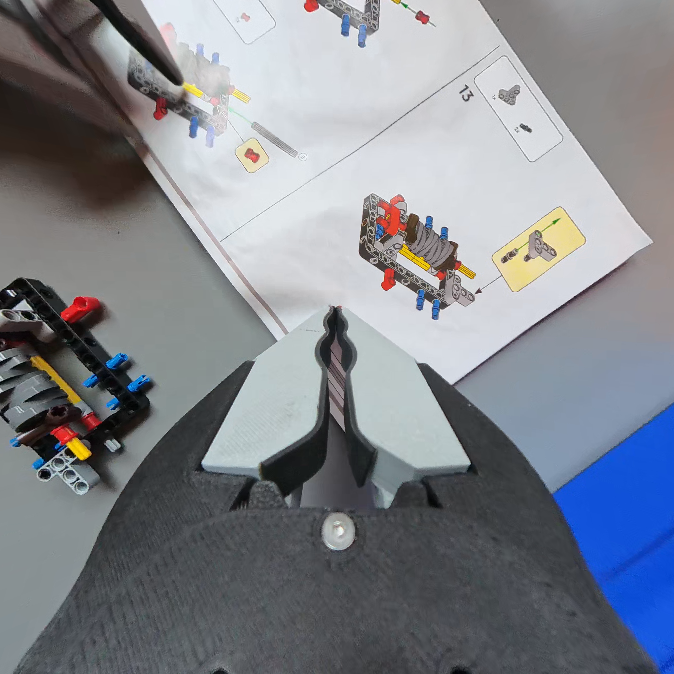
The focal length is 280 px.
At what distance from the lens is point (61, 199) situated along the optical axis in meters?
0.151

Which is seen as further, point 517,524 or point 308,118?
point 308,118

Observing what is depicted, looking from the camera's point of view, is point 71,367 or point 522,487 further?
point 71,367

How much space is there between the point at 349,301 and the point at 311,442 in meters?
0.096

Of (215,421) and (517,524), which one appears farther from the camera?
(215,421)

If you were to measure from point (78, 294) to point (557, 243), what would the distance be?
26.3cm

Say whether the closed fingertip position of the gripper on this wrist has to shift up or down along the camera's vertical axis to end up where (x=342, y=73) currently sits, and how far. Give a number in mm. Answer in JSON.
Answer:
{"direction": "up", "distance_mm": 126}

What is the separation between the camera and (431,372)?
0.092 metres

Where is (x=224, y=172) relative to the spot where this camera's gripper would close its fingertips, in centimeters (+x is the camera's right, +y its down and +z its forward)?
(-5.9, -7.3, -0.3)

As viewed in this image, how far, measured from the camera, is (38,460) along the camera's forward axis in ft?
0.487

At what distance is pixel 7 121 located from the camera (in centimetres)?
14.8

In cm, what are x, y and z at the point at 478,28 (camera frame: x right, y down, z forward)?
(7.6, -16.5, 15.1)

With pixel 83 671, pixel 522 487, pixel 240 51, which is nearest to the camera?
pixel 83 671

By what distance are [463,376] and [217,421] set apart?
0.434 ft

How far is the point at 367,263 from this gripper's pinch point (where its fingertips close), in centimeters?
3.1

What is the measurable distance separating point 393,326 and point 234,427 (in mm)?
105

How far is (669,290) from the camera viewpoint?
0.536ft

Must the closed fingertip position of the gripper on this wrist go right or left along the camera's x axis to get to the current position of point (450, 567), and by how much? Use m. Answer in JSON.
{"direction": "right", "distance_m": 0.019}

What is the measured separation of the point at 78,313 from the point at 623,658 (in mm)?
209

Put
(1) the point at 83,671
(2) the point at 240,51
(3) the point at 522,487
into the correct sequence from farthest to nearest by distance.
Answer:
(2) the point at 240,51 → (3) the point at 522,487 → (1) the point at 83,671

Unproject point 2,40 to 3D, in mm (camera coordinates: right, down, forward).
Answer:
(-119, -105, 101)

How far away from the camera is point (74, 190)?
15.1 centimetres

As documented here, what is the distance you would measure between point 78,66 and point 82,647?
232 millimetres

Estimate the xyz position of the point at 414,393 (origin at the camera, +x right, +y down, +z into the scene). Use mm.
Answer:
(23, 17, 84)

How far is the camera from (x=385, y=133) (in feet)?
0.498

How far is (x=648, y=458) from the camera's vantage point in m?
0.148

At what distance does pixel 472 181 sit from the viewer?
6.06 inches
